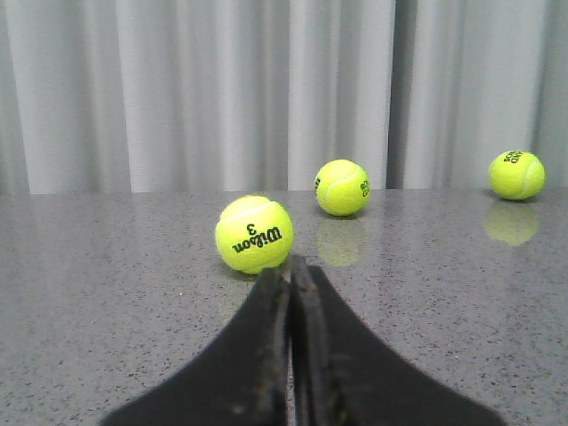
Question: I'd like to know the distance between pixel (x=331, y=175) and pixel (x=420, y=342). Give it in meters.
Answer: approx 0.266 m

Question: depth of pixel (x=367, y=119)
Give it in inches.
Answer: Around 25.7 in.

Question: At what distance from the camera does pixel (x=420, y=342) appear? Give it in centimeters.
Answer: 30.4 cm, roughly.

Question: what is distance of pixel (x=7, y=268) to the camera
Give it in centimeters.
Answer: That's 42.6 cm.

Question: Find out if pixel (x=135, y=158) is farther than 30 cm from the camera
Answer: Yes.

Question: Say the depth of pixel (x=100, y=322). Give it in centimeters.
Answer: I'd say 33.4 cm.

